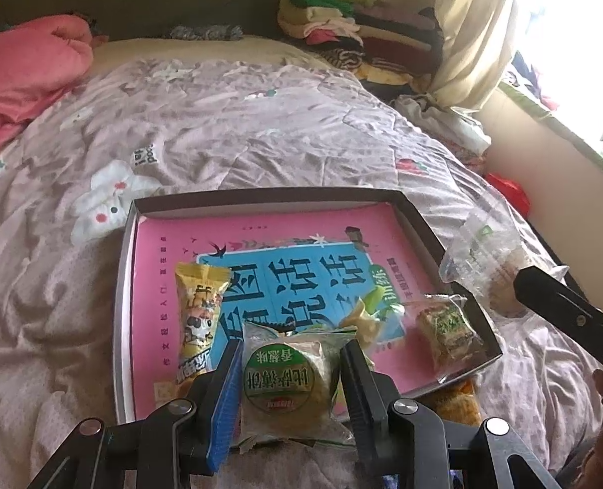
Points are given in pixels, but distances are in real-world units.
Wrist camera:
Calculate the distance from the spot at (306, 369) to the spot at (507, 475). Use a full sentence. Answer: The spot at (507, 475) lies at a distance from the spot at (306, 369) of about 3.0 inches.
How much distance lies between the spot at (188, 23) and the spot at (335, 98), point to point? Use a full sentence. Answer: The actual distance between the spot at (188, 23) and the spot at (335, 98) is close to 52.5 inches.
Between the spot at (188, 23) and the spot at (105, 251), which is nearer the lens? Use a full sentence. Answer: Checking the spot at (105, 251) against the spot at (188, 23), the one with less depth is the spot at (105, 251).
In this image, which is closer: the spot at (507, 475) or the spot at (124, 97)? Use a full sentence. Answer: Looking at the spot at (507, 475) and the spot at (124, 97), the camera sits closer to the spot at (507, 475).
Figure out whether the spot at (306, 369) or the spot at (335, 98) is nearer the camera. Use a full sentence. Answer: Between the spot at (335, 98) and the spot at (306, 369), the lens is nearest to the spot at (306, 369).
Give me the depth of the spot at (280, 24). Use a full sentence. Answer: Judging by eye, the spot at (280, 24) is 61.4 inches from the camera.
Tell me how far it is between the spot at (124, 97) and the spot at (280, 24). Use a full sentence. Answer: Measured point to point, the spot at (124, 97) and the spot at (280, 24) are 58.9 inches apart.
